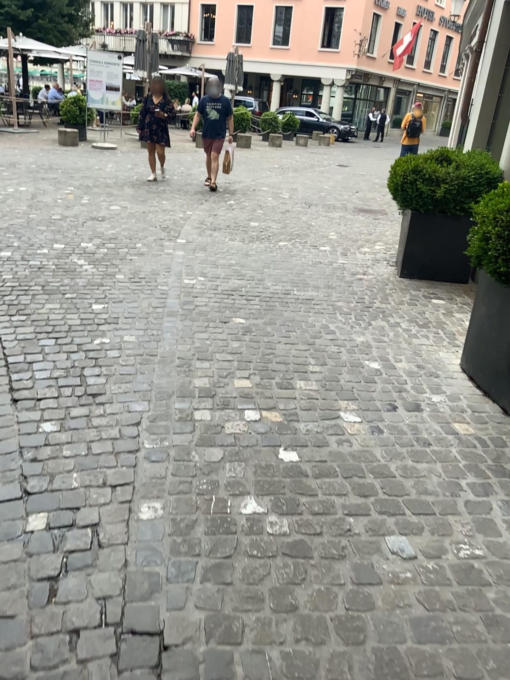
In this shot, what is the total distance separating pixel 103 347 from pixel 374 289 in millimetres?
2402

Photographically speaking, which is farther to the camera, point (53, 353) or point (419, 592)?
point (53, 353)

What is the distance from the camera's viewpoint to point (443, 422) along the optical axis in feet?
8.69

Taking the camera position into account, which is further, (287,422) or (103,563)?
(287,422)

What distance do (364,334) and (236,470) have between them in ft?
5.84

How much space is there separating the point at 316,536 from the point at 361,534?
16cm

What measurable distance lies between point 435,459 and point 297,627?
3.55 ft

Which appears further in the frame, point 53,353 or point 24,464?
point 53,353

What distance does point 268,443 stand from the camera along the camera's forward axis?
237 centimetres

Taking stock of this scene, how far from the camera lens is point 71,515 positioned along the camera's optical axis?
186 cm

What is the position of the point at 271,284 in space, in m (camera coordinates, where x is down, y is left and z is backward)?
(-0.39, -0.14, -4.57)

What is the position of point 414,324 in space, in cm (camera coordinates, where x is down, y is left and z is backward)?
(-6, -112, -394)

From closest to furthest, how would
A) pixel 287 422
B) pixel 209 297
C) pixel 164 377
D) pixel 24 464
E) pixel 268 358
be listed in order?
1. pixel 24 464
2. pixel 287 422
3. pixel 164 377
4. pixel 268 358
5. pixel 209 297

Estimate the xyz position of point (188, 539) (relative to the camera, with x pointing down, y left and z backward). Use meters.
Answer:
(0.66, 0.21, -1.80)

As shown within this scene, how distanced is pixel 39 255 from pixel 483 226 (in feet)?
11.4

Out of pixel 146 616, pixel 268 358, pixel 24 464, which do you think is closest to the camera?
pixel 146 616

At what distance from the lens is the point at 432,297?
15.0 ft

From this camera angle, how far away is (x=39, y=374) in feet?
9.22

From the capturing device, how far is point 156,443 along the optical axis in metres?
2.31

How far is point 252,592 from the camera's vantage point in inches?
63.5

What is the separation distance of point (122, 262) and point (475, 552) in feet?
12.1

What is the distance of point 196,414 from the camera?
2.56 metres

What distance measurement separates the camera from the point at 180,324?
142 inches
